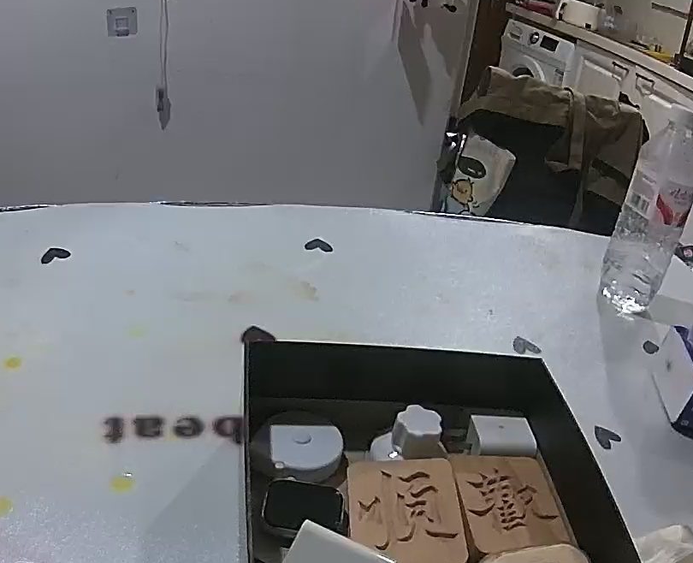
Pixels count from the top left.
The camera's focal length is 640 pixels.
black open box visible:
Yes.
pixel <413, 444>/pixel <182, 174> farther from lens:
Pixel <182, 174>.
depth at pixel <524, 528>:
34 cm.
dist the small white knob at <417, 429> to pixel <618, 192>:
115 cm.
